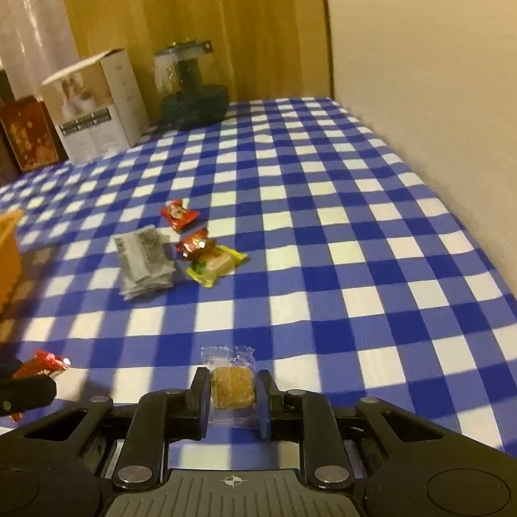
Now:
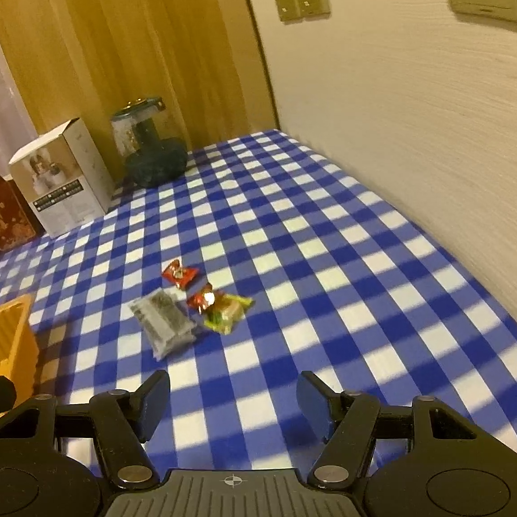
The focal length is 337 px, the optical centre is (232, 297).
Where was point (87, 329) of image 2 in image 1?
[70, 255]
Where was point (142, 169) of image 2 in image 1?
[176, 109]
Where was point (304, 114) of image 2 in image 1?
[360, 84]
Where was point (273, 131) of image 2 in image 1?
[326, 98]
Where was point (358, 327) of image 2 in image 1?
[359, 313]
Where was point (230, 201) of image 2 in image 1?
[259, 154]
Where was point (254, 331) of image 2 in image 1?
[238, 291]
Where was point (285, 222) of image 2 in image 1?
[311, 185]
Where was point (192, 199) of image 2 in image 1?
[220, 146]
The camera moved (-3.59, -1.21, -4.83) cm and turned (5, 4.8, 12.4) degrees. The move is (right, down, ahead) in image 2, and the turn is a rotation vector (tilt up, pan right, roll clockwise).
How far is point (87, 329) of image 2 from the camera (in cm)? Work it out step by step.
Same point in image 1: (70, 255)
Lens distortion: too large to triangulate
Estimated depth ≈ 37.4 cm
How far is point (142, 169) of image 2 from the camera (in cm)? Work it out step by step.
Same point in image 1: (176, 109)
Lens distortion: too large to triangulate
Estimated depth ≈ 58.2 cm
